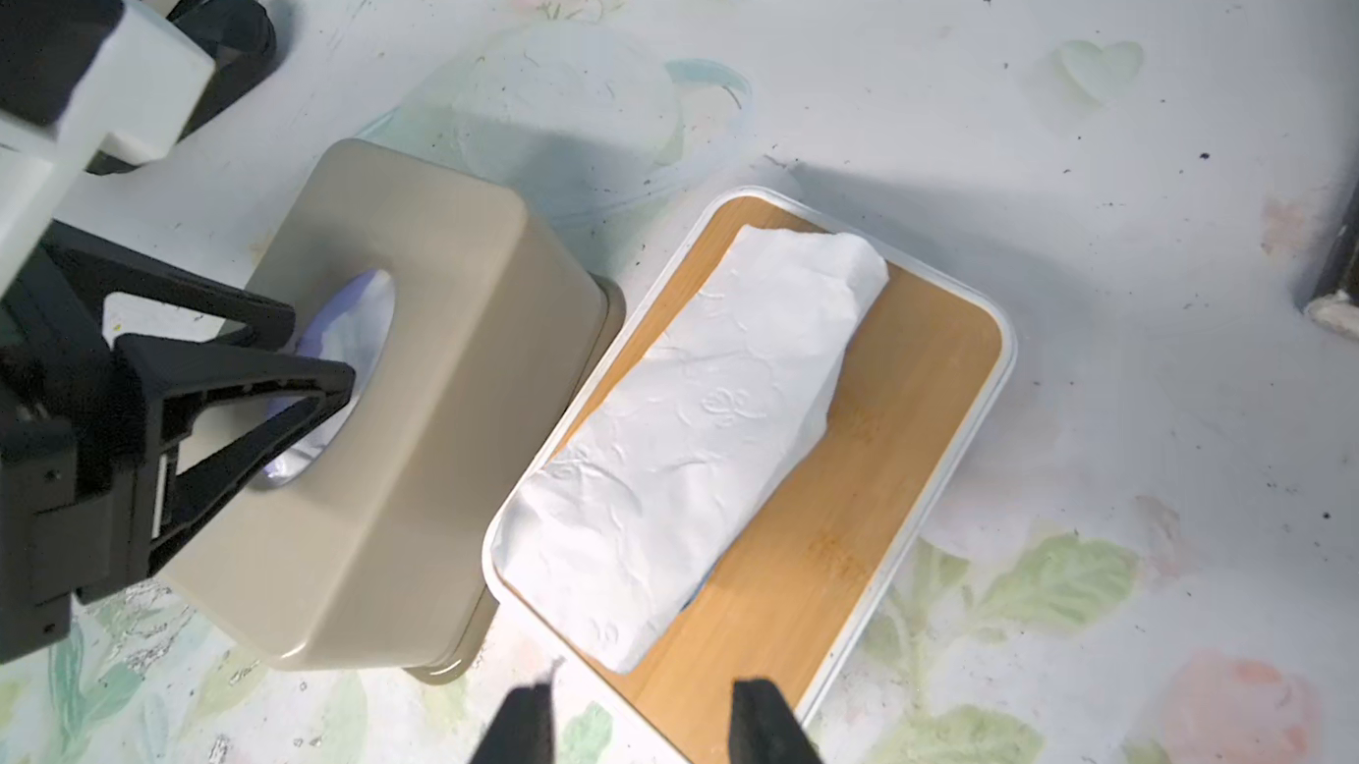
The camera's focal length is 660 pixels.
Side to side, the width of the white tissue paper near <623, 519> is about 2.2 inches.
